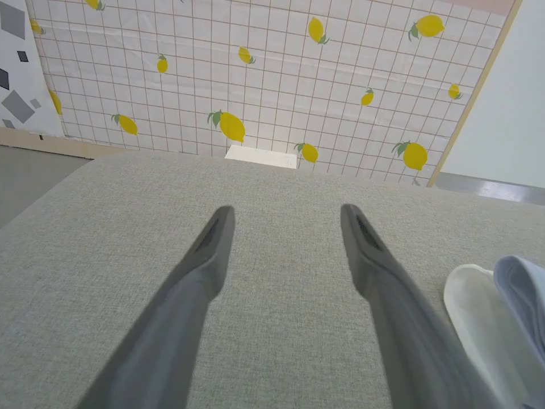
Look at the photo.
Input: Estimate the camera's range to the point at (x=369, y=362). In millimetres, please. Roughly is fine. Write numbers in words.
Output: One hundred eighty-two millimetres.
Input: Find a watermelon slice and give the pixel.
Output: No watermelon slice in this image.
